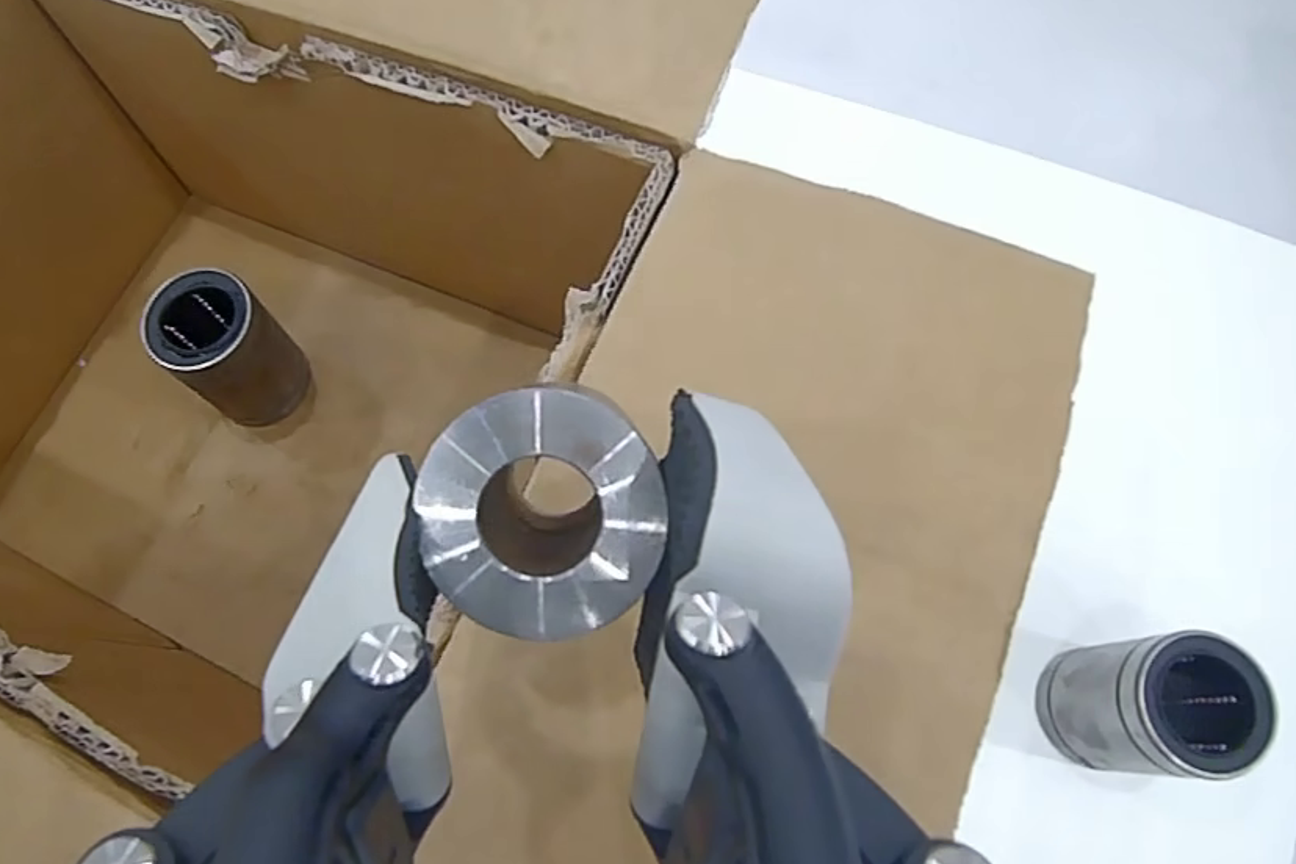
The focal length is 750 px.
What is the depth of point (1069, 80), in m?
1.18
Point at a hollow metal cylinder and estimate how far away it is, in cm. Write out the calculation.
Position in the image: (207, 329)
Opposite edges: (163, 286), (289, 412)
Apparent size = √((289 - 163)² + (412 - 286)²) = 178 px
Physical size ≈ 7.9 cm
Distance = focal length × physical size / apparent size = 750 × 7.9 / 178 = 33.3 cm
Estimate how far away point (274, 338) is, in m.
0.35
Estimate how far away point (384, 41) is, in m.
0.25
